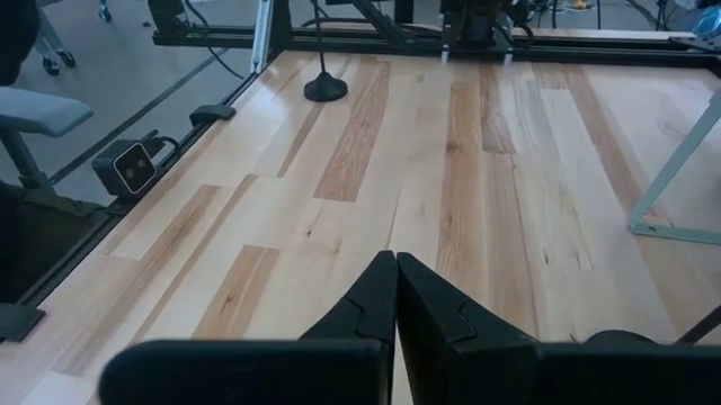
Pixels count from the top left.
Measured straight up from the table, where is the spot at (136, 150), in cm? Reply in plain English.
The spot at (136, 150) is 4.2cm above the table.
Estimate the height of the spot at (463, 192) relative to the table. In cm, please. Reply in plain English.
Measured up from the table, the spot at (463, 192) is at 0.0cm.
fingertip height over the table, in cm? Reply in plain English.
The fingertips are 16.4cm off the table.
